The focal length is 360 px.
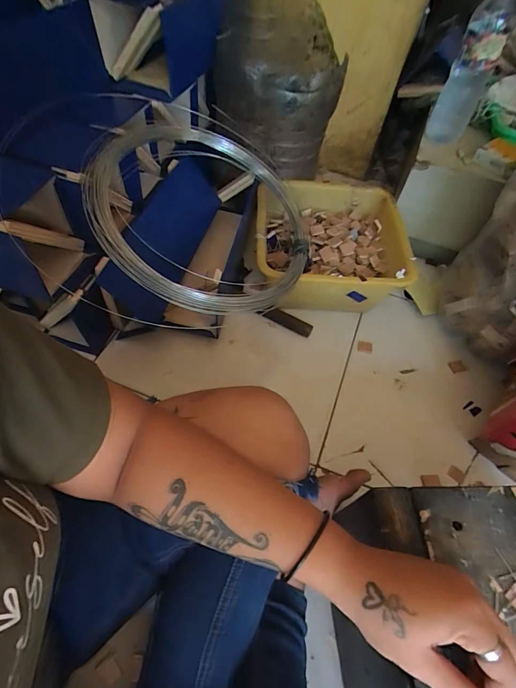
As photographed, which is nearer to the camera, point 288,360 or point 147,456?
point 147,456

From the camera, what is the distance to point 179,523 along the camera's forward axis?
0.26m

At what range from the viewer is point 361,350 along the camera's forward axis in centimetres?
66.8

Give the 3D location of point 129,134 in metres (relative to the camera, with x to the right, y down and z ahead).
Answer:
(-0.205, -0.332, 0.572)

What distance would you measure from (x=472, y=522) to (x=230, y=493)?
21.4cm

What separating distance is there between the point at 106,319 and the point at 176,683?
1.668ft

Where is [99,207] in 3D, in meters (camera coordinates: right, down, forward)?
(-0.205, -0.175, 0.460)

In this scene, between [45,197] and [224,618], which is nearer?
[224,618]

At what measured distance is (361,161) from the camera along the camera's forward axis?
38.06 inches

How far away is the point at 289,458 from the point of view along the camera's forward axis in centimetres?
35.5

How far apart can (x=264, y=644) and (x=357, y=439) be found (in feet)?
1.00

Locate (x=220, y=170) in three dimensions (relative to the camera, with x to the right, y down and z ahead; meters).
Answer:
(-0.075, -0.337, 0.704)

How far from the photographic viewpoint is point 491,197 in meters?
0.67

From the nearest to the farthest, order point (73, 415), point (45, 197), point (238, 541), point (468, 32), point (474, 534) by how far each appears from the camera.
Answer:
1. point (73, 415)
2. point (238, 541)
3. point (474, 534)
4. point (45, 197)
5. point (468, 32)

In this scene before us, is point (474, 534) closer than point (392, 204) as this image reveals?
Yes

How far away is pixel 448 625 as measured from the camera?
0.706 feet

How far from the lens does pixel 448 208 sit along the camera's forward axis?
0.71 metres

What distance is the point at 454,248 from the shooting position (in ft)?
2.42

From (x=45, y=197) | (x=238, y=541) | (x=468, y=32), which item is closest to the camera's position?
(x=238, y=541)

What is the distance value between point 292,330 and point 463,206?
0.40 meters

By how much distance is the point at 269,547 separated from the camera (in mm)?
253

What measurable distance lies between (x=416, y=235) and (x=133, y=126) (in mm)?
588

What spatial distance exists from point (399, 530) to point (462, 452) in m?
0.34
